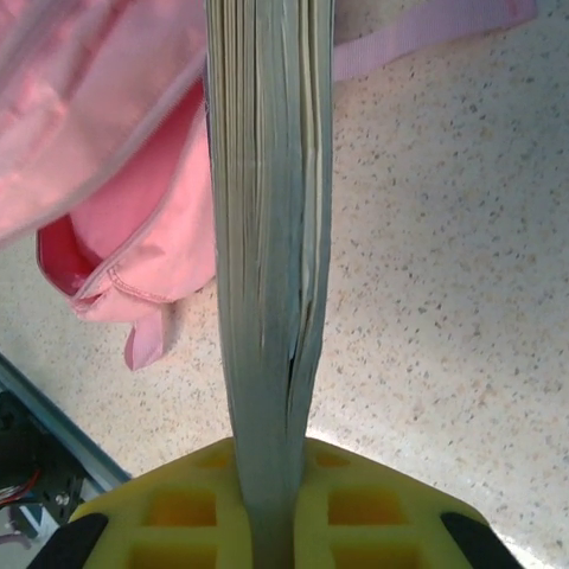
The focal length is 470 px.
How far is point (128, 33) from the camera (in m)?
0.230
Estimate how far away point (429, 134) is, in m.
0.265
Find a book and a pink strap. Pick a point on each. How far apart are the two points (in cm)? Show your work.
Book: at (270, 46), depth: about 6.3 cm
Pink strap: at (434, 23), depth: about 26.6 cm
Offset in the image plane: about 15.5 cm
Depth offset = 26.6 - 6.3 = 20.3 cm
Distance = sqrt(offset in the image plane^2 + depth offset^2) = sqrt(15.5^2 + 20.3^2) = 25.5 cm
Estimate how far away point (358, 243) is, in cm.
29.0
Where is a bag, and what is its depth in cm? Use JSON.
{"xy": [78, 123], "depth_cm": 23.5}
